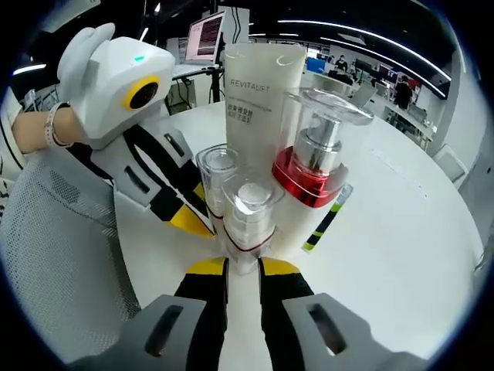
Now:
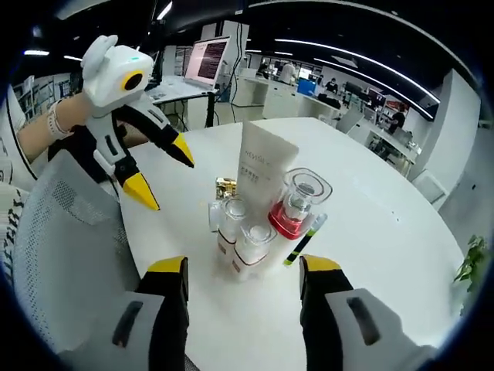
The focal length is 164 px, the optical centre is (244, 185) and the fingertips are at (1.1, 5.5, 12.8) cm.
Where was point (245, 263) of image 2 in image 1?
[240, 247]
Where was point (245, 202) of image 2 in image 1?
[235, 152]
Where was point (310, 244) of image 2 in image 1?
[335, 222]
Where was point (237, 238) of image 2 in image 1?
[224, 208]
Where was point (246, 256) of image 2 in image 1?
[239, 236]
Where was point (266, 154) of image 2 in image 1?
[260, 76]
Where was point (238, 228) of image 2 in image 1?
[223, 191]
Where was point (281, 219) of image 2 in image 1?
[294, 172]
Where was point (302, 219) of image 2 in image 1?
[329, 171]
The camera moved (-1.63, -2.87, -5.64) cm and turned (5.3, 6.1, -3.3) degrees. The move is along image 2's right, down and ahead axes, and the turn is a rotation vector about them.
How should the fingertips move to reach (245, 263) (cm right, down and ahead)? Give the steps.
In image 1: (240, 247)
Lens distortion: small
With the camera's turn undone = (240, 247) rotated by (-5.3, -6.1, 3.3) degrees = (218, 265)
Parallax in x = 218 - 245 = -27 px
Pixels from centre = 218 - 244 = -26 px
Depth = (focal length * move right - pixels from centre * move ahead) / parallax = (164 * (-1.63) - (-26) * (-5.64)) / (-27) = (-267.32 - 146.64) / (-27) = -413.96 / (-27) = 15.3 cm
Right of the camera ≈ 0.1 cm
Down from the camera ≈ 7.8 cm
From the fingertips = (right, down, depth) - fingertips = (0.1, 7.8, 15.3) - (1.1, 5.5, 12.8) = (-1.0, 2.3, 2.5) cm
Between the fingers? no
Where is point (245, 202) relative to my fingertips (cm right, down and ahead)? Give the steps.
In image 1: (235, 152)
Lens distortion: small
With the camera's turn undone = (235, 152) rotated by (-5.3, -6.1, 3.3) degrees = (219, 166)
Parallax in y = 166 - 202 = -36 px
Pixels from centre = 166 - 185 = -19 px
Depth = (focal length * move down - pixels from centre * move ahead) / parallax = (164 * (-2.87) - (-19) * (-5.64)) / (-36) = (-470.68 - 107.16) / (-36) = -577.84 / (-36) = 16.1 cm
Right of the camera = (x - centre x) * depth / focal length = (245 - 244) * 16.1 / 164 = 0.1 cm
Down from the camera = (y - centre y) * depth / focal length = (202 - 185) * 16.1 / 164 = 1.7 cm
From the fingertips = (right, down, depth) - fingertips = (0.1, 1.7, 16.1) - (1.1, 5.5, 12.8) = (-1.0, -3.8, 3.3) cm
Between the fingers? no
